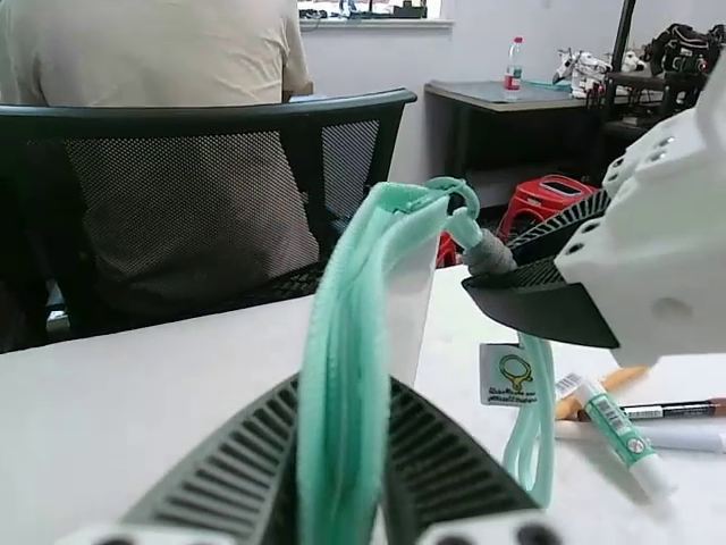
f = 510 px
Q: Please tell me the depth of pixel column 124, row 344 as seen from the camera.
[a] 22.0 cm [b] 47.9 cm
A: b
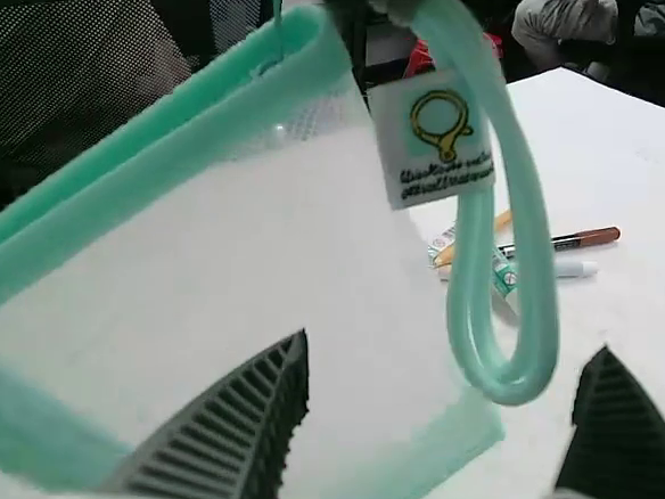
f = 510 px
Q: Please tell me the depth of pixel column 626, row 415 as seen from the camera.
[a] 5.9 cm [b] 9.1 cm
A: b
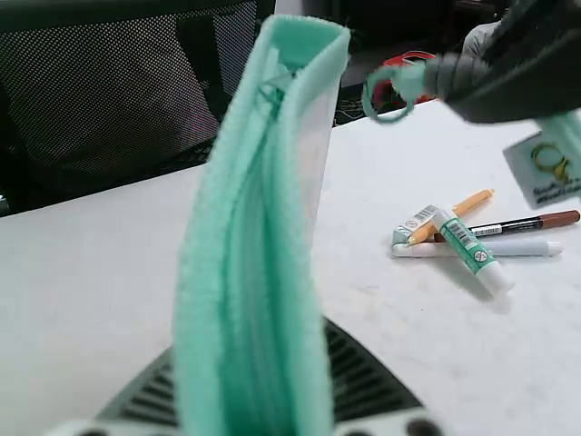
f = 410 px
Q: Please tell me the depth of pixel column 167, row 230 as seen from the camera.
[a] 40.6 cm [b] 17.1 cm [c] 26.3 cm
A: a
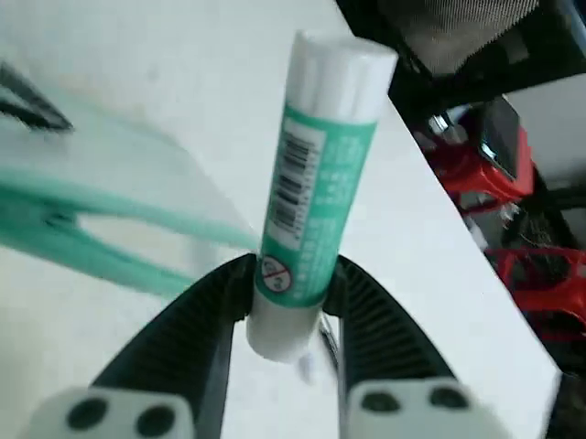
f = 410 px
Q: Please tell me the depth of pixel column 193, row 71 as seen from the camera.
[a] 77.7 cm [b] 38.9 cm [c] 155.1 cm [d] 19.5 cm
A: b
